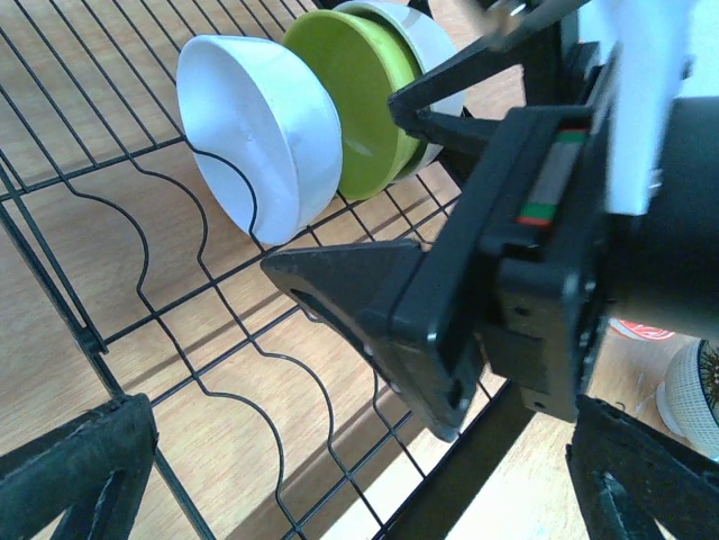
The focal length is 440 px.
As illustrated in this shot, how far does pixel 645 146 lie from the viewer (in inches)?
2.85

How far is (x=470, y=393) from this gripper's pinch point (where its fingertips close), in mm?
30

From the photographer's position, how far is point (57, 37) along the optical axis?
284mm

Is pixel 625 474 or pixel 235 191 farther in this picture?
pixel 235 191

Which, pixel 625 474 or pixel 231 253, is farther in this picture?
pixel 231 253

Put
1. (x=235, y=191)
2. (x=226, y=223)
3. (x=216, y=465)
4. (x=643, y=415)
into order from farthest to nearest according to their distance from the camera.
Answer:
(x=643, y=415) → (x=226, y=223) → (x=235, y=191) → (x=216, y=465)

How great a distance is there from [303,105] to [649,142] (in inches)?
6.23

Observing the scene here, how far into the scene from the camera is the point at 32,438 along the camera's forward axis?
20.4cm

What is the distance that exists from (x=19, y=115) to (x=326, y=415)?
25.2cm

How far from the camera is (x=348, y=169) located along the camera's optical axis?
0.30m

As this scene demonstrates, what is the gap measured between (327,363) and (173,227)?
0.417 ft

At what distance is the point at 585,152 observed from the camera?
0.09m

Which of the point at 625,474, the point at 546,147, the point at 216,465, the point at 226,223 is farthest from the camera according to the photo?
the point at 226,223

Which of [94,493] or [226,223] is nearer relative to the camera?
[94,493]

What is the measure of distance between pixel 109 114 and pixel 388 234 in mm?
205

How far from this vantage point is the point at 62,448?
7.0 cm

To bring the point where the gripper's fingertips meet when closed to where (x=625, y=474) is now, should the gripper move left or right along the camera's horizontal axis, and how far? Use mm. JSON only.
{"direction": "right", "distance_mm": 45}

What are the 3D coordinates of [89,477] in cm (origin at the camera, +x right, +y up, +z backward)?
(-4.5, -3.6, -7.4)

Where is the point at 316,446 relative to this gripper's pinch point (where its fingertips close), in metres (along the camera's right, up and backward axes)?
(-0.024, -0.070, -0.159)

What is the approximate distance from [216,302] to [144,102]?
0.15 m

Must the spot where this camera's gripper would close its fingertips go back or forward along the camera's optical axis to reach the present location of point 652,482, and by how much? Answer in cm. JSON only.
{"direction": "back", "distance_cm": 2.8}

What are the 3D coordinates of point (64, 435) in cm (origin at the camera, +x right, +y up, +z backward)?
(-4.9, -2.8, -7.3)

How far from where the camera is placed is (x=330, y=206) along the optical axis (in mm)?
322

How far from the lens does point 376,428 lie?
0.27 m

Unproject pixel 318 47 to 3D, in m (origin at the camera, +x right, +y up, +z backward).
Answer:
(-0.023, 0.135, -0.271)

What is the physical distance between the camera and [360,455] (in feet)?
0.86

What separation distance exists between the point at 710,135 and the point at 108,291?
26.1 centimetres
